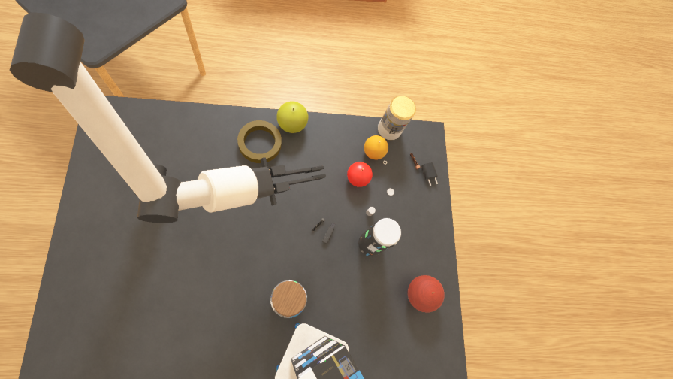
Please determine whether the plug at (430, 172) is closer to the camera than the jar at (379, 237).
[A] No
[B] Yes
A
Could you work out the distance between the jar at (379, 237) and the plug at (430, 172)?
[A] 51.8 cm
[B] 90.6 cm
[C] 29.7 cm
C
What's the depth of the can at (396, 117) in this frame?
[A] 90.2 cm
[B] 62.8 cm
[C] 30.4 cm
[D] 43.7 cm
A
